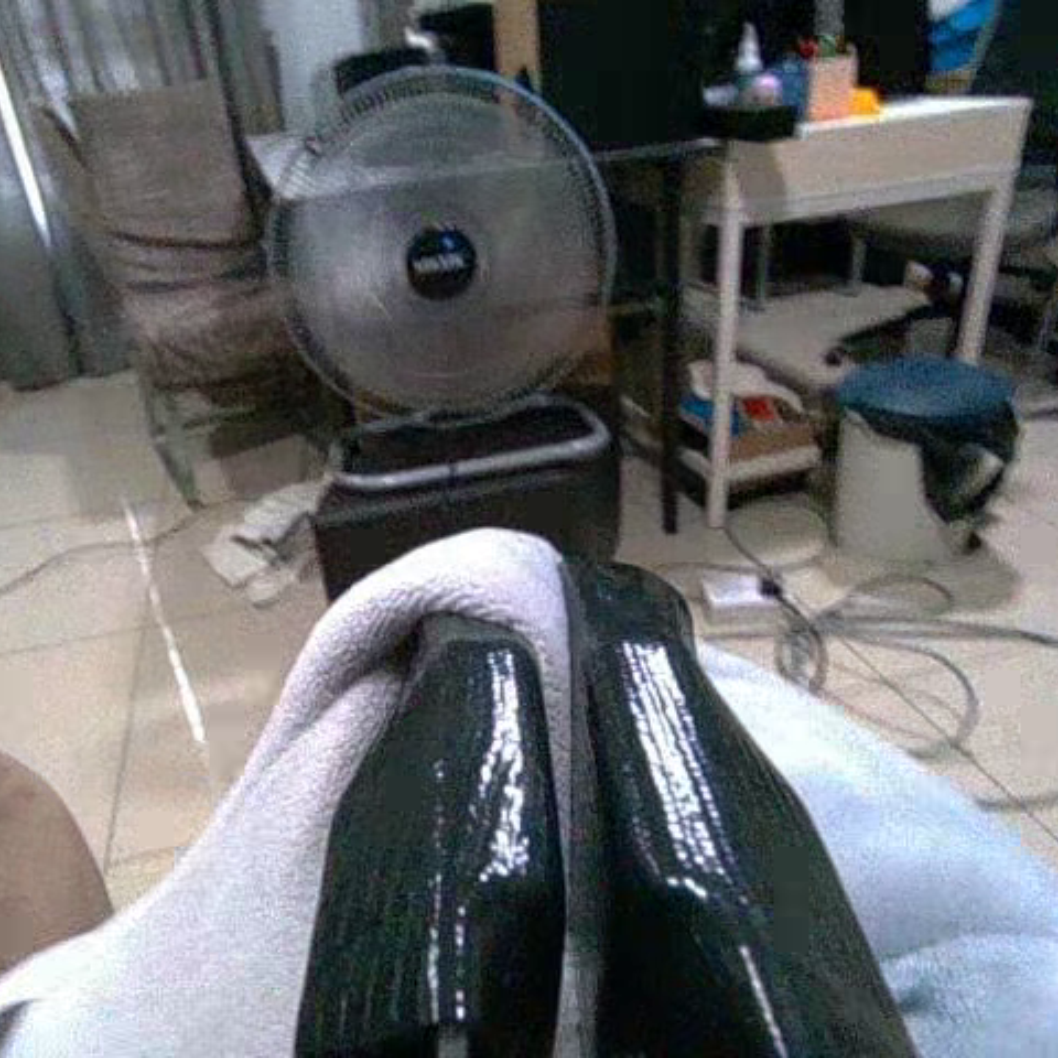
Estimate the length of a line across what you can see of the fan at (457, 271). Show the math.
Physical size ≈ 43.5 cm
Edges: (286, 304), (613, 242)
Size in pixels = √((613 - 286)² + (304 - 242)²) = 333 px
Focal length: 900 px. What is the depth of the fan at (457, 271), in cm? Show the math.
Depth = focal length × physical size / size in pixels = 900 × 43.5 / 333 = 117.6 cm
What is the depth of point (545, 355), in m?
1.225
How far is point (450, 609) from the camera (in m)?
0.086
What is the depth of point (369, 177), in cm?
113.1
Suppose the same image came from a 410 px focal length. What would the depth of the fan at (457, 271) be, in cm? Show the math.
Depth = focal length × physical size / size in pixels = 410 × 43.5 / 333 = 53.6 cm
